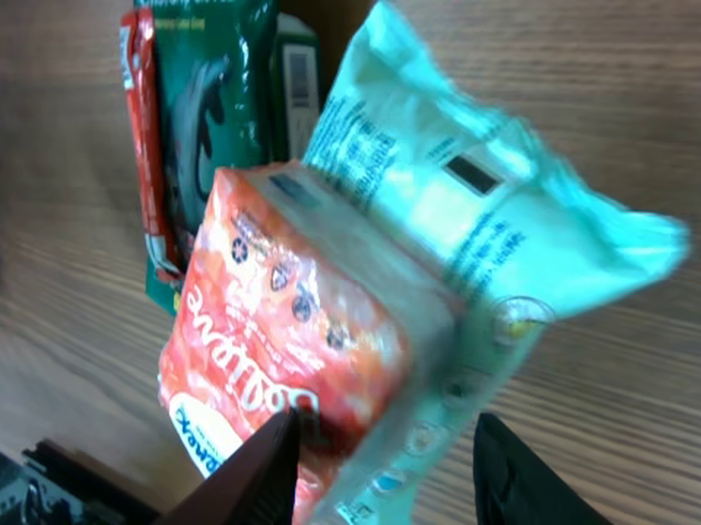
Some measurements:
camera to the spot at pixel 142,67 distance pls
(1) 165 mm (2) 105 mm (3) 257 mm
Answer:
3
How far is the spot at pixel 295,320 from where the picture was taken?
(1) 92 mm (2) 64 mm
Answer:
1
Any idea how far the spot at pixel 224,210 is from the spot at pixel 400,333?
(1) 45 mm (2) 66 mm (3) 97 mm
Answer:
1
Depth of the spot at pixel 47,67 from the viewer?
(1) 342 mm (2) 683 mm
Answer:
1
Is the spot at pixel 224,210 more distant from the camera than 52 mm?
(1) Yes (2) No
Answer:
1
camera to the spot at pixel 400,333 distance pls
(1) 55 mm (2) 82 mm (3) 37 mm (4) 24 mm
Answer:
2
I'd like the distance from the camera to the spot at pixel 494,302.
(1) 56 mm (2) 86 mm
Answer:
2
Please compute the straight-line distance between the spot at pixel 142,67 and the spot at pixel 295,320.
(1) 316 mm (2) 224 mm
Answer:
2
